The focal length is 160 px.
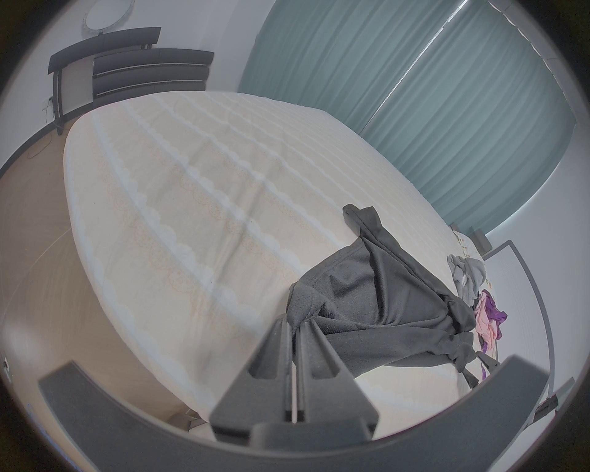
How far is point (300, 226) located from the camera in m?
0.208

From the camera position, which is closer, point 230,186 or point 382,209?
point 230,186

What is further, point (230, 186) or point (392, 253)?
point (392, 253)

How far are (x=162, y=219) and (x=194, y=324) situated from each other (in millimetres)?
105

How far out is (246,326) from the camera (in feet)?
0.391

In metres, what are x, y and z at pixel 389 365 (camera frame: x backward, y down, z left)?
(-0.153, 0.172, -0.126)

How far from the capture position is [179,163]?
173 millimetres

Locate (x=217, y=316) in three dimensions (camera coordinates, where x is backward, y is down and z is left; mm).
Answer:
(-113, 66, 62)

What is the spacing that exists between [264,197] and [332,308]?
0.159 meters

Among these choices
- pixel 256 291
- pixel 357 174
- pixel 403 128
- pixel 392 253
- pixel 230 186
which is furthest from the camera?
pixel 403 128

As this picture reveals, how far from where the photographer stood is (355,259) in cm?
21.5

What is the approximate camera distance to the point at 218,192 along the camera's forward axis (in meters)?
0.179

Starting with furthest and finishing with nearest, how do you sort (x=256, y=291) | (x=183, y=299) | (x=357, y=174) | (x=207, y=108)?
1. (x=357, y=174)
2. (x=207, y=108)
3. (x=256, y=291)
4. (x=183, y=299)

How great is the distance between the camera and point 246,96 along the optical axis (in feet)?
1.559

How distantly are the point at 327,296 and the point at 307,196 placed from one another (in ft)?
0.518

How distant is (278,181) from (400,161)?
5.027 feet

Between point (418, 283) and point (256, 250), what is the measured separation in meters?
0.301

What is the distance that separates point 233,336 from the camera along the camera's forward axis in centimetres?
11.0

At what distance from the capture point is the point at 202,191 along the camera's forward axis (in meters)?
0.169

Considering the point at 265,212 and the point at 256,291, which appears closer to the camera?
the point at 256,291

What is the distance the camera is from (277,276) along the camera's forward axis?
0.514ft

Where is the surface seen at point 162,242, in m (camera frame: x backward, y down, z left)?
(-0.121, 0.006, 0.122)

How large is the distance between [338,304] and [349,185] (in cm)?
28.5
